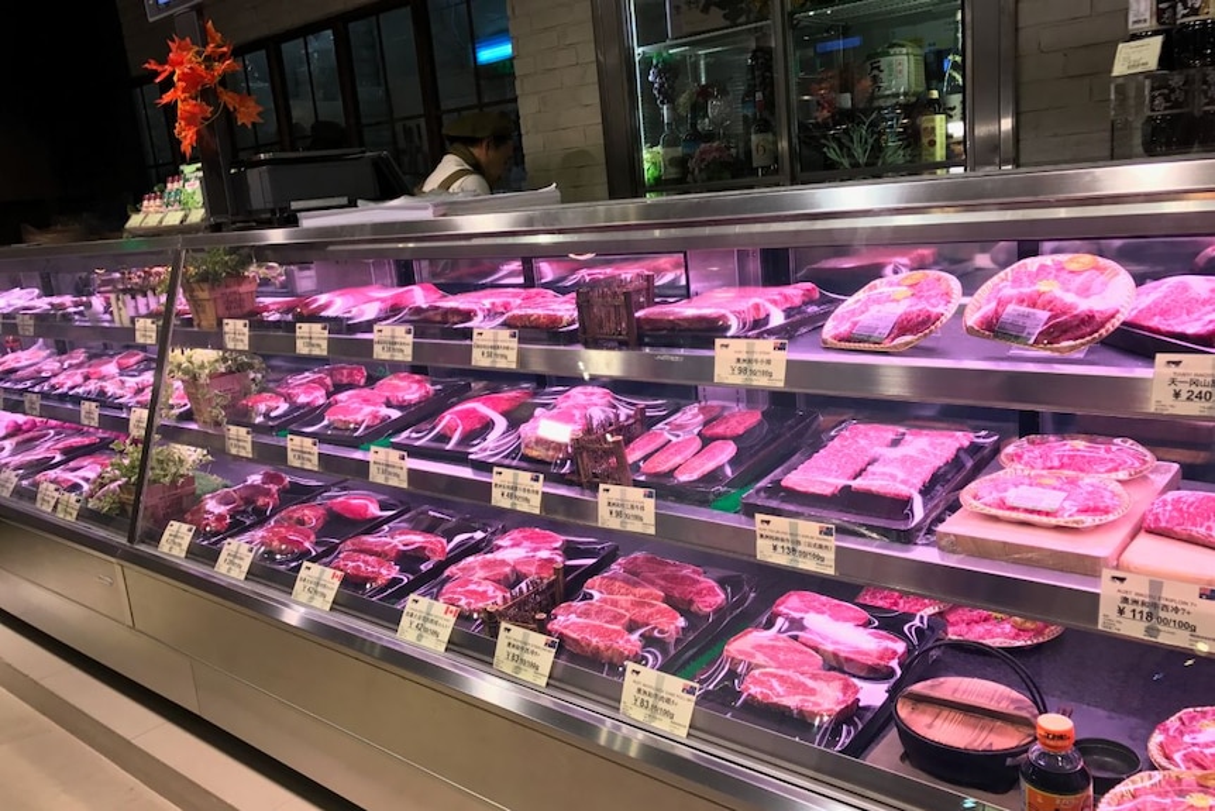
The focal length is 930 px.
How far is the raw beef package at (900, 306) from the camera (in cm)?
190.4
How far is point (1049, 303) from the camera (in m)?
1.728
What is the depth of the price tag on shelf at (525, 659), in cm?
223.4
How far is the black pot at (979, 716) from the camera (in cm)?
164.0
